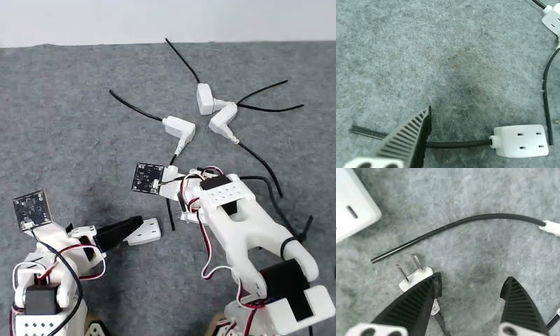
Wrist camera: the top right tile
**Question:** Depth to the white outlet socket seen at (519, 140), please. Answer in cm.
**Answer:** 14.9cm

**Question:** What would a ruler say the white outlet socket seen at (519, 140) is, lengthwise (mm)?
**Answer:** 56mm

